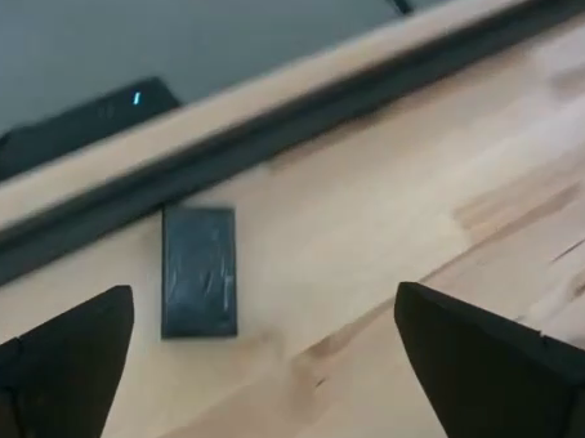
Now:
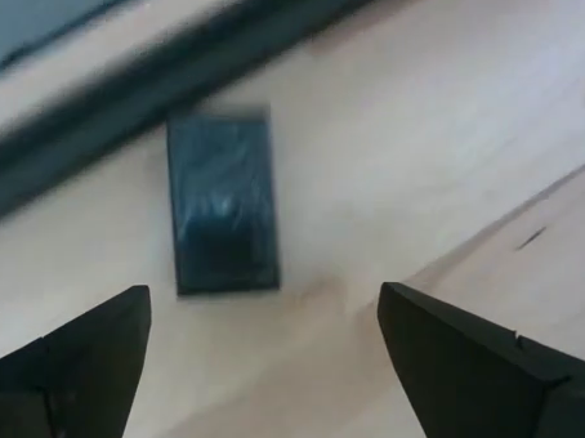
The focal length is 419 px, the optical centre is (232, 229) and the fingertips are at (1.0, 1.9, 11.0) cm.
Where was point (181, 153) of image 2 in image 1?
[171, 233]
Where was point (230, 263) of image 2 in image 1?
[202, 314]
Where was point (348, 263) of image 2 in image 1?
[287, 320]
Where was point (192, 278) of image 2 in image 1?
[173, 325]
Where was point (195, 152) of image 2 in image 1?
[181, 233]
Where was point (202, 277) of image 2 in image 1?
[181, 324]
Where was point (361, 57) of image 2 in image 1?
[303, 175]
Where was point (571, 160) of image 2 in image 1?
[441, 257]
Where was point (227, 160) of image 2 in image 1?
[204, 239]
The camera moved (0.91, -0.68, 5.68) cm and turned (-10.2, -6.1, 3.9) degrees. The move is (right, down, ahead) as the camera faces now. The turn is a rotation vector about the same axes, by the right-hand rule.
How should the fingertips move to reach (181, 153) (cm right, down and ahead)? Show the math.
In image 1: (171, 233)
Lens distortion: small
Without the rotation = (171, 233) rotated by (10.2, 6.1, -3.9) degrees = (213, 161)
Shift in x = 213 - 181 = 32 px
Pixels from centre = 213 - 232 = -19 px
Depth = (focal length * move right - pixels from centre * move ahead) / shift = (419 * 0.91 - (-19) * 5.68) / 32 = (381.29 - (-107.92)) / 32 = 489.21 / 32 = 15.3 cm
Right of the camera = (x - centre x) * depth / focal length = (181 - 232) * 15.3 / 419 = -1.9 cm
Down from the camera = (y - centre y) * depth / focal length = (153 - 229) * 15.3 / 419 = -2.8 cm
Offset = (right, down, depth) - fingertips = (-1.9, -2.8, 15.3) - (1.0, 1.9, 11.0) = (-2.9, -4.7, 4.3) cm
Would the fingertips close on that exact spot? no
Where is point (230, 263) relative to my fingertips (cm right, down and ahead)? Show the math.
In image 1: (202, 314)
Lens distortion: small
Without the rotation = (202, 314) rotated by (10.2, 6.1, -3.9) degrees = (250, 238)
Shift in y = 238 - 263 = -25 px
Pixels from centre = 238 - 229 = 9 px
Depth = (focal length * move down - pixels from centre * move ahead) / shift = (419 * (-0.68) - 9 * 5.68) / (-25) = (-284.92 - 51.12) / (-25) = -336.04 / (-25) = 13.4 cm
Right of the camera = (x - centre x) * depth / focal length = (230 - 232) * 13.4 / 419 = -0.1 cm
Down from the camera = (y - centre y) * depth / focal length = (263 - 229) * 13.4 / 419 = 1.1 cm
Offset = (right, down, depth) - fingertips = (-0.1, 1.1, 13.4) - (1.0, 1.9, 11.0) = (-1.1, -0.8, 2.4) cm
Would the fingertips close on that exact spot? no
